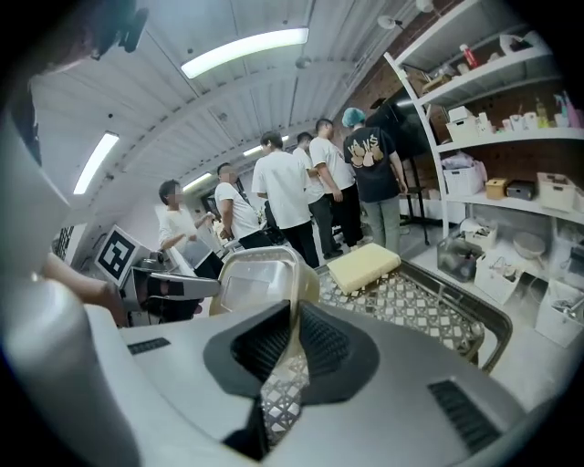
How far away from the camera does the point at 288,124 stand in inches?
111.72

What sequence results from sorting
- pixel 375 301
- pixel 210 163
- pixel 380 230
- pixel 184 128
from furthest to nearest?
pixel 210 163, pixel 184 128, pixel 380 230, pixel 375 301

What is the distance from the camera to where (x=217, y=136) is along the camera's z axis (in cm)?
224.3

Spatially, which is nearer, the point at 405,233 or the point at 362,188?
the point at 362,188

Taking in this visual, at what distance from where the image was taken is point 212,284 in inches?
7.09

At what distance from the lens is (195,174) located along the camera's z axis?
9.881ft

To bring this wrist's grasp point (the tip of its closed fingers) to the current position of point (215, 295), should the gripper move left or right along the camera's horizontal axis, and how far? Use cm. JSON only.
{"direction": "left", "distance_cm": 11.2}

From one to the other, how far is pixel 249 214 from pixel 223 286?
1.270 m

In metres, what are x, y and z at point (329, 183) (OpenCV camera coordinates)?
(0.363, -0.519, 1.347)

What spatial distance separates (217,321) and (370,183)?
127.4 cm

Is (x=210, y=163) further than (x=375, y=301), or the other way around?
(x=210, y=163)

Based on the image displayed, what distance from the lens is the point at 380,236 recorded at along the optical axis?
4.124 ft

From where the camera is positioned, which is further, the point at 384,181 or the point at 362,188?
the point at 362,188

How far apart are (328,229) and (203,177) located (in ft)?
10.314

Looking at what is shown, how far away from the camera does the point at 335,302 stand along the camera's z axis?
1.318 ft

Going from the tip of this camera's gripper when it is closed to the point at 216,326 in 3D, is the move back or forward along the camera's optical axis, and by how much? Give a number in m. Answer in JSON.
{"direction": "back", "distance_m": 0.037}

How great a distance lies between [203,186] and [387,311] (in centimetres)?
502.9

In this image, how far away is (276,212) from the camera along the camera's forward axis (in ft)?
4.229

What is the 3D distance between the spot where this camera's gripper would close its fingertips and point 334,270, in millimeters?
404

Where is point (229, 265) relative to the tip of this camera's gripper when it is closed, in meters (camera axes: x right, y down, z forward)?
(-0.087, -0.007, 0.079)

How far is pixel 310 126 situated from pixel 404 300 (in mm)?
4106

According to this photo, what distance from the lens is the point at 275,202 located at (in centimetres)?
124.4

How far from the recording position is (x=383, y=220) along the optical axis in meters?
1.165

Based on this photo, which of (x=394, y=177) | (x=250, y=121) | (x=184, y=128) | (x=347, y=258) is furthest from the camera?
(x=250, y=121)

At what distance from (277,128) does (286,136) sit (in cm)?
43.8

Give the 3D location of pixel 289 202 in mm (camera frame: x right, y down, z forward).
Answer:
(-44, -293, 1234)

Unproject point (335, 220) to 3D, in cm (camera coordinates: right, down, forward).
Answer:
(70.0, -23.8, 230.2)
